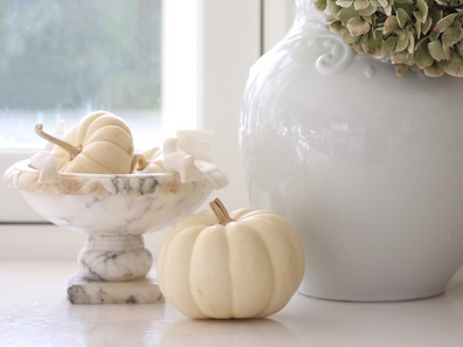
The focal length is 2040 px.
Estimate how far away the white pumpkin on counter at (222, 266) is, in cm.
138.8
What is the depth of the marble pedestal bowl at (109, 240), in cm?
144.7
